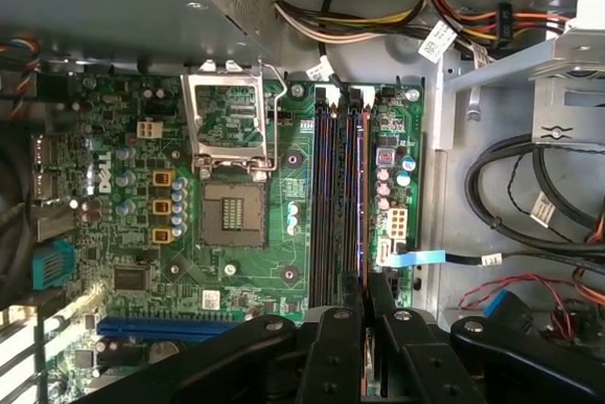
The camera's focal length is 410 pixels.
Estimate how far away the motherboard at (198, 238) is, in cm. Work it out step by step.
True size ≈ 23.2 cm
Edge pixels: (57, 238), (417, 238)
Size in the image = 417 - 57 = 360 px
Distance = focal length · true size / size in the image = 410 · 23.2 / 360 = 26.4 cm
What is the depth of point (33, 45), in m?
0.199
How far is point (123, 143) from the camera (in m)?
0.263
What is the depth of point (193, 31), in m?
0.168
